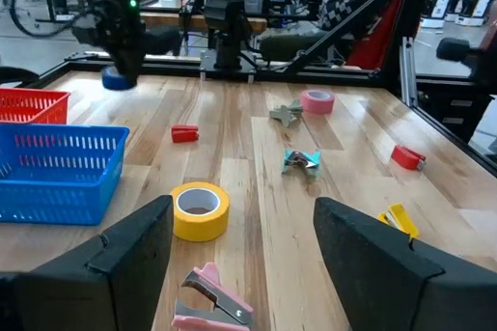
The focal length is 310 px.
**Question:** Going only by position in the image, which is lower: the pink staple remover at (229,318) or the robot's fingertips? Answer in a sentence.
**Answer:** The pink staple remover at (229,318) is lower in the image.

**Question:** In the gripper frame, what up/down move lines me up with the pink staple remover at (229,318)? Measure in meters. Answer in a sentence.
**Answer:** For the arm to point straight at the pink staple remover at (229,318), its up/down shift in gripper coordinates is 0.12 meters down.

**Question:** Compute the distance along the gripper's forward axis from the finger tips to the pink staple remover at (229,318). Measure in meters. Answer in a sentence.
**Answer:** Along the gripper's pointing direction, the pink staple remover at (229,318) lies ahead of the fingertips by 0.07 meters.

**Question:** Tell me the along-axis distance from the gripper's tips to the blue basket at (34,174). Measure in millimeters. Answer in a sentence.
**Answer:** The fingertips would come level with the blue basket at (34,174) after a forward move of 245 millimeters.

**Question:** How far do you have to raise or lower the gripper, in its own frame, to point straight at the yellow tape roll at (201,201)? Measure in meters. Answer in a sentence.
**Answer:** For the arm to point straight at the yellow tape roll at (201,201), its up/down shift in the tool frame is 0.09 meters down.

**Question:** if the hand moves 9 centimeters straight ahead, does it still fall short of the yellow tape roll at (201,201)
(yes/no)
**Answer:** Yes

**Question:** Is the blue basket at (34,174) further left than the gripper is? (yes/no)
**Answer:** Yes

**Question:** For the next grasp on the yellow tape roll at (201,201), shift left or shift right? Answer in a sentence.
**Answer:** To bring the tool in line with the yellow tape roll at (201,201), nudge it left.

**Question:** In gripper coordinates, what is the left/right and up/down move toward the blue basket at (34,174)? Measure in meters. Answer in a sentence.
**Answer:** To center the blue basket at (34,174) on the tool axis, the gripper moves 0.23 meters left and 0.08 meters down.

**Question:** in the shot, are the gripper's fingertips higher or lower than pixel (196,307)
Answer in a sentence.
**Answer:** The gripper's fingertips are higher in the shot.

